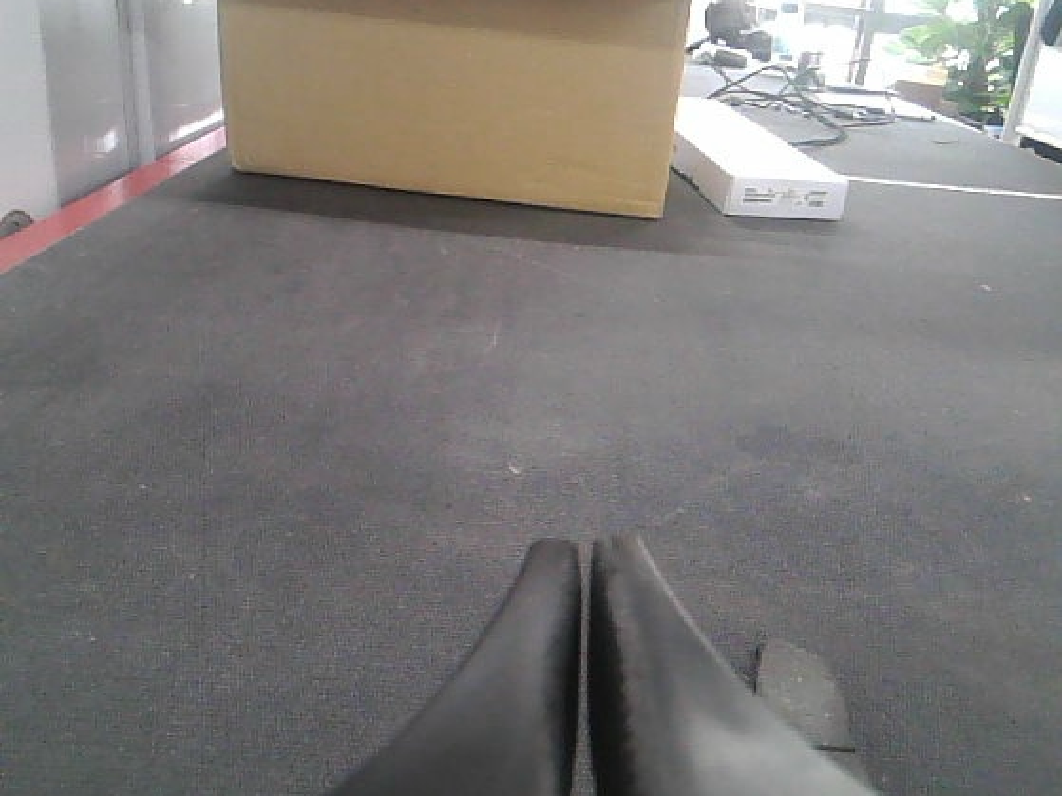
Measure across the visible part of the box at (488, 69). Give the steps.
Physical size ≈ 44.8 cm
Edge pixels: (220, 39), (677, 91)
Apparent size = √((677 − 220)² + (91 − 39)²) = 460 px
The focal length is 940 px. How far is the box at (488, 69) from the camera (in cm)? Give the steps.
Distance = focal length × physical size ÷ apparent size = 940 × 44.8 ÷ 460 = 91.5 cm
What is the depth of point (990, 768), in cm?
33.3
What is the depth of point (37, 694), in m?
0.319
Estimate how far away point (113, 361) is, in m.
0.557
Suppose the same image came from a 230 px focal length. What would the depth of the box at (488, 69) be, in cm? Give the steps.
Distance = focal length × physical size ÷ apparent size = 230 × 44.8 ÷ 460 = 22.4 cm
